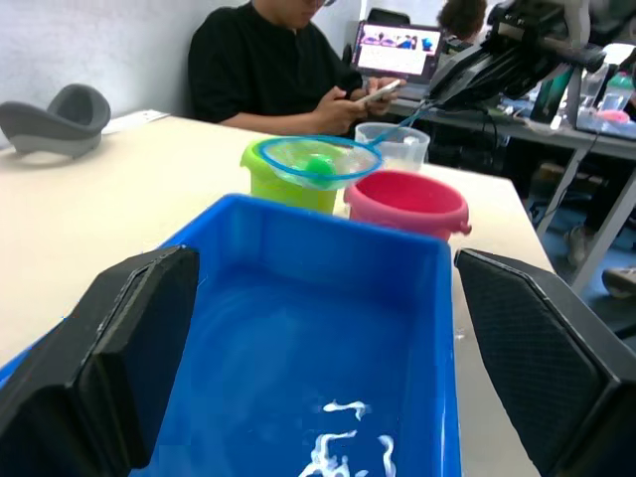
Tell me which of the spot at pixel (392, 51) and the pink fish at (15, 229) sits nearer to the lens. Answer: This image doesn't seem to have a pink fish in it.
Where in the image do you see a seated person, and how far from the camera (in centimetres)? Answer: (278, 71), 99.4 cm
